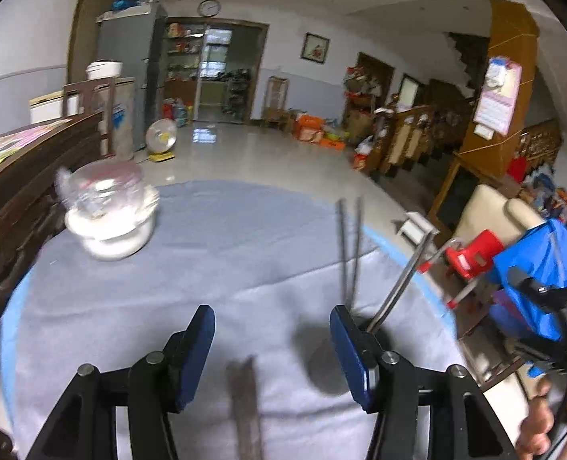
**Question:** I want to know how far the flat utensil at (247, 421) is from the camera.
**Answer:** 22.8 cm.

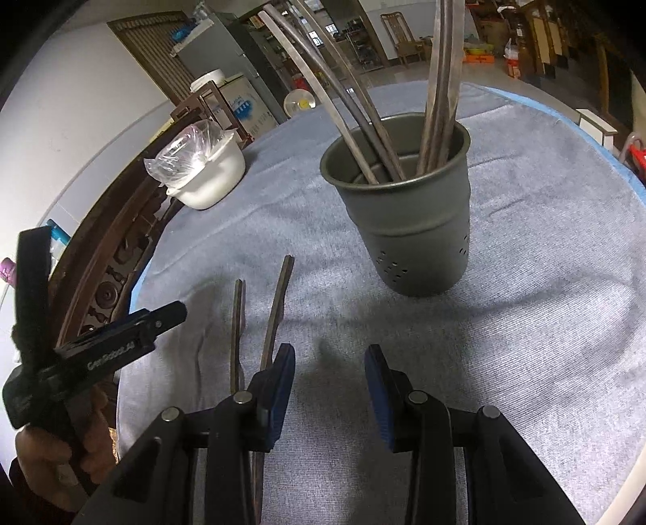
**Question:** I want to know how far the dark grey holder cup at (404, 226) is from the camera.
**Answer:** 11.3 cm.

